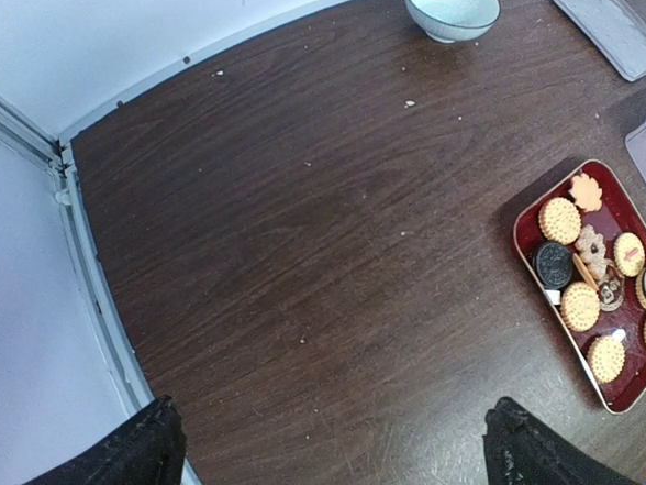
Q1. Which way should a virtual pan shift the view, left or right, so that the flower-shaped cookie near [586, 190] drifts toward the edge?
A1. left

Q2. Would rotating the camera to the left push the flower-shaped cookie further from the centre of view?
A2. yes

